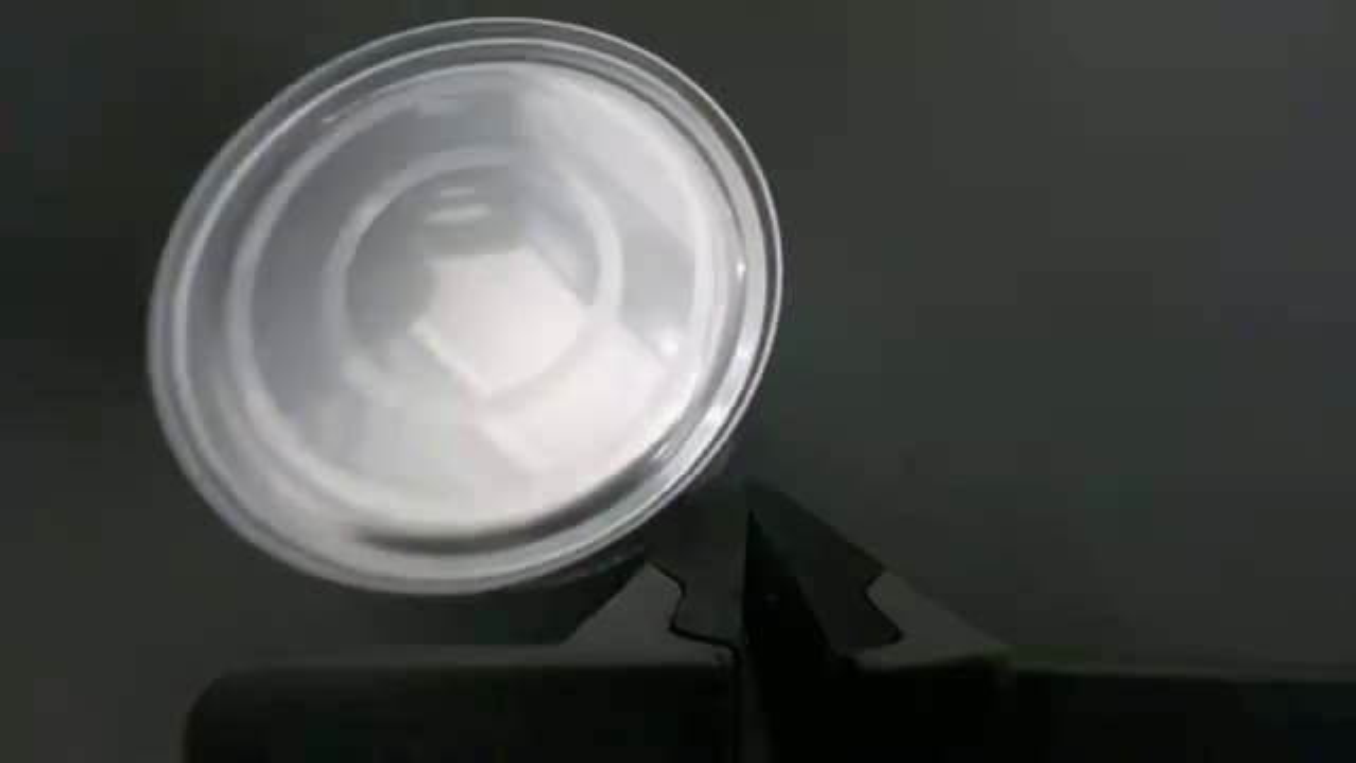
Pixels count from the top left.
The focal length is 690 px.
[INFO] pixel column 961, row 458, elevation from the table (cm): 0.0
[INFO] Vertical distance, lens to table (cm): 12.0
